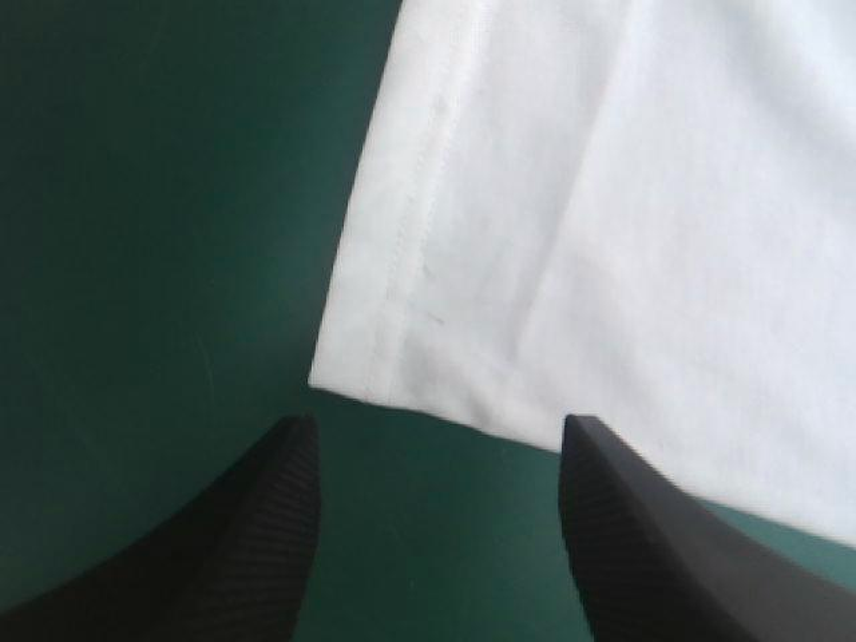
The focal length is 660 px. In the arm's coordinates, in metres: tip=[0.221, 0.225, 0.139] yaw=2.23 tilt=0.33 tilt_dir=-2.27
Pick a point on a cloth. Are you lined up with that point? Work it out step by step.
Cloth: pixel (602, 217)
Spot straight below the gripper: (445, 404)
Gap right in the image ≈ 0.039 m
Gap up in the image ≈ 0.050 m
Image right, in the arm's axes = (cos(yaw), sin(yaw)) = (cos(2.23), sin(2.23)) = (-0.612, 0.790)
Image up, in the arm's axes = (-sin(yaw), cos(yaw)) = (-0.790, -0.612)
Move = gap right × image right + gap up × image up = 0.039 × (-0.612, 0.790) + 0.050 × (-0.790, -0.612) = (-0.063, 0.000) m
Goal = tip + move = (0.221, 0.225) + (-0.063, 0.000) = (0.158, 0.225) m
Length of the move = √((-0.063)² + 0.000²) = 0.063 m
Lined up (within 0.02 m)? 0.063 ≥ 0.02, so no
